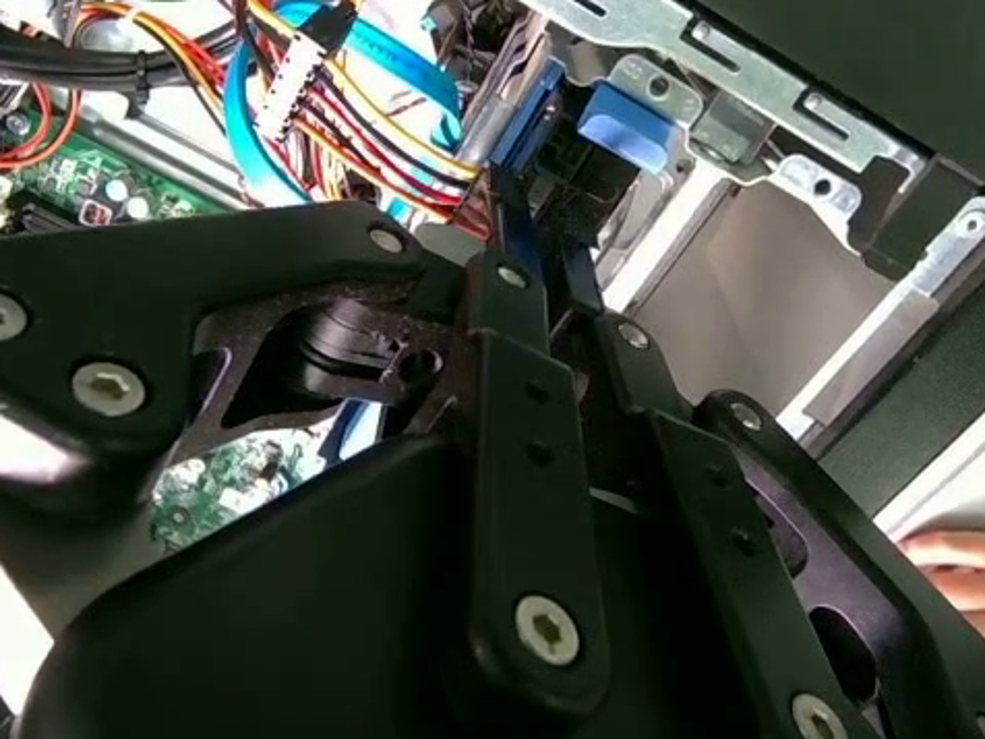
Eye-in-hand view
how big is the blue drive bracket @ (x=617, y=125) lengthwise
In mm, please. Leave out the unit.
16
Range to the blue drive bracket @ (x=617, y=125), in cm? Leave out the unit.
14.4
